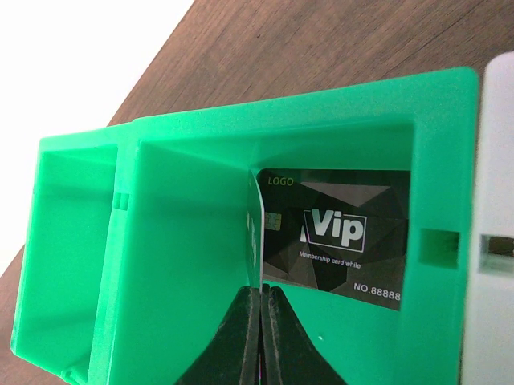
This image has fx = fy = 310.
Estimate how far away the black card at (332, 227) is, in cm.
13.8
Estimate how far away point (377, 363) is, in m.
0.131
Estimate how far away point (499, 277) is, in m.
0.051
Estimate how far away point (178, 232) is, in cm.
14.2
